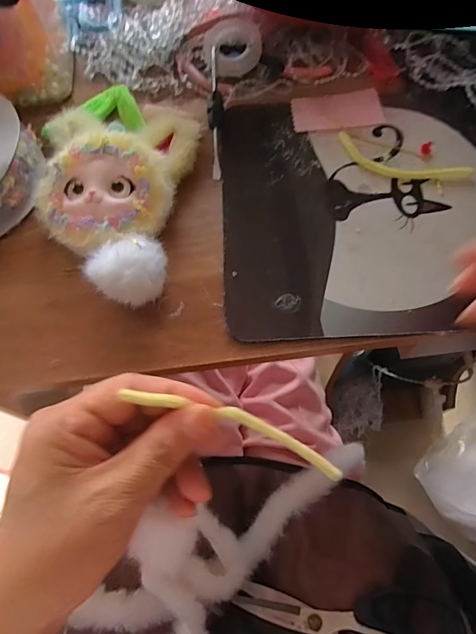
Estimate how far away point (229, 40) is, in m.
0.348
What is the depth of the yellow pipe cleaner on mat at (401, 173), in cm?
30.8
